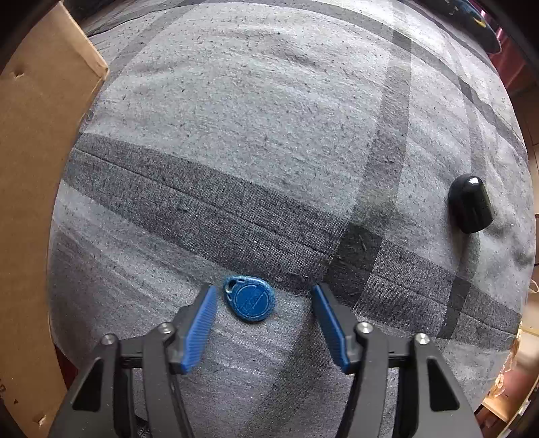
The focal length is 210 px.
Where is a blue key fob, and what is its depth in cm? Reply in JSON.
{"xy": [251, 298], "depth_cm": 11.8}
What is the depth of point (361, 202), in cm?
12.1
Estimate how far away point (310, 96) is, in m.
0.123
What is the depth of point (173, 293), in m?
0.120
